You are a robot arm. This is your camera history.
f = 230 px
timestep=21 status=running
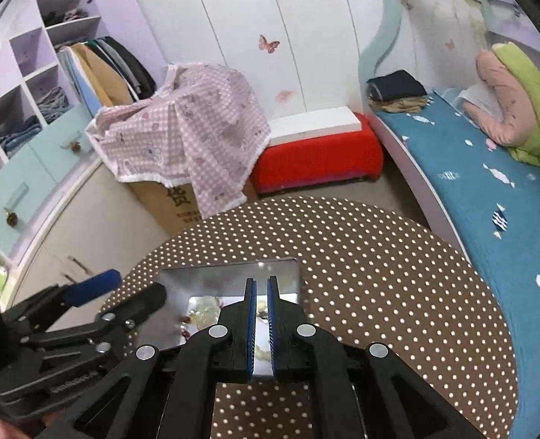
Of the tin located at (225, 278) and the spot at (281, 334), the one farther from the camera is the tin located at (225, 278).
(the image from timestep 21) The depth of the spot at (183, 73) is 108.0 centimetres.
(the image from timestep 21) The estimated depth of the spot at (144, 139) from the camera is 74.4 centimetres.
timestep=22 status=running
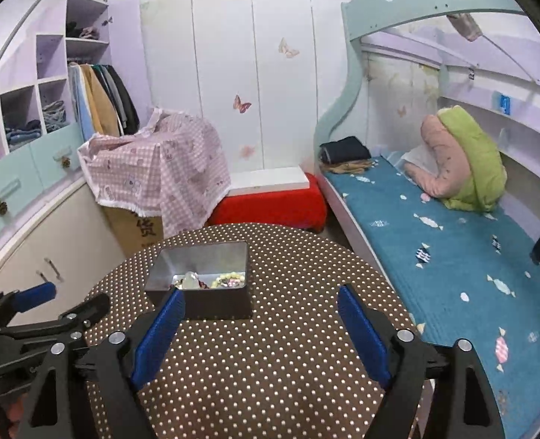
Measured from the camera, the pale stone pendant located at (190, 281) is 35.5 centimetres away.
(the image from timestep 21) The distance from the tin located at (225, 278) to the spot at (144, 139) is 77.3 centimetres.
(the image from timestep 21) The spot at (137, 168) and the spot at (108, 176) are 16.1 centimetres apart.
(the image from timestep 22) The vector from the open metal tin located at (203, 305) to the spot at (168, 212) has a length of 73.3 centimetres.
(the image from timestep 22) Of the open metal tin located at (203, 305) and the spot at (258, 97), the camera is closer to the open metal tin located at (203, 305).
